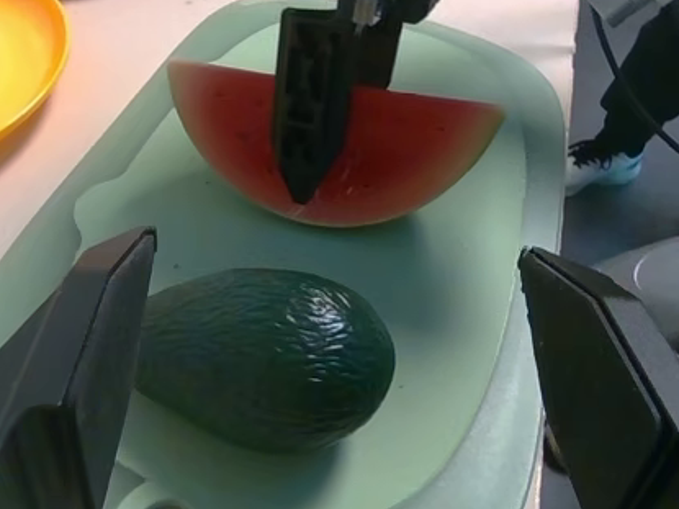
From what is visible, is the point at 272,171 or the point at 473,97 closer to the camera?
the point at 272,171

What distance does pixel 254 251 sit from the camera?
0.283 m

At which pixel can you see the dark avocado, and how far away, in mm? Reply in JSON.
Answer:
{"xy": [260, 354], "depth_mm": 184}

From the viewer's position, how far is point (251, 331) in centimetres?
18.6

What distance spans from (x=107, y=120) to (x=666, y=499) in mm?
308

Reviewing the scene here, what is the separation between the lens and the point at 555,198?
12.71 inches

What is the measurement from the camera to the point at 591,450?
0.330ft

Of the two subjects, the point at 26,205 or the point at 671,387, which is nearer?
the point at 671,387

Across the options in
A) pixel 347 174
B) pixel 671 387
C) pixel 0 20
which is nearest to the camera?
pixel 671 387

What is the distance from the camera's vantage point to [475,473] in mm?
231

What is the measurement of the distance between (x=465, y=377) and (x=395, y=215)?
73mm

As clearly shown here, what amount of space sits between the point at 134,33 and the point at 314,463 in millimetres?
278

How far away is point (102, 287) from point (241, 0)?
35.8 cm

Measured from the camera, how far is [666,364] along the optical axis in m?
0.092

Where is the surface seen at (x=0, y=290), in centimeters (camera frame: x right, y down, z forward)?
(-14.1, 1.5, 25.8)

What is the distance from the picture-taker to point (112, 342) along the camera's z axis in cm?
9.4

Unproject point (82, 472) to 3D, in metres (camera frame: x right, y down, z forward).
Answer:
(-0.034, 0.029, 0.083)

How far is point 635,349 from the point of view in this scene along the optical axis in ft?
0.308
